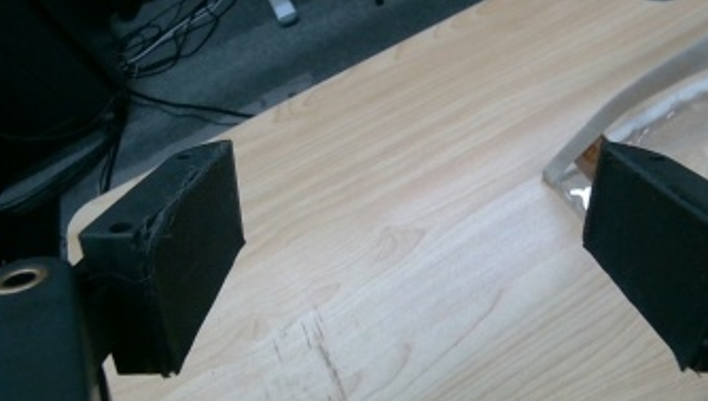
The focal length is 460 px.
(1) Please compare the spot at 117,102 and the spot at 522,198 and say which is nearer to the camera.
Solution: the spot at 522,198
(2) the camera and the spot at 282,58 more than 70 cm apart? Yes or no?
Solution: yes
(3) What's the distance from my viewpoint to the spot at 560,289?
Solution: about 26.7 cm
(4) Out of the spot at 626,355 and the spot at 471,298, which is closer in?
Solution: the spot at 626,355
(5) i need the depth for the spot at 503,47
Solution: about 38.4 cm
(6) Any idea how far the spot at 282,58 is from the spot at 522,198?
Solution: about 135.0 cm
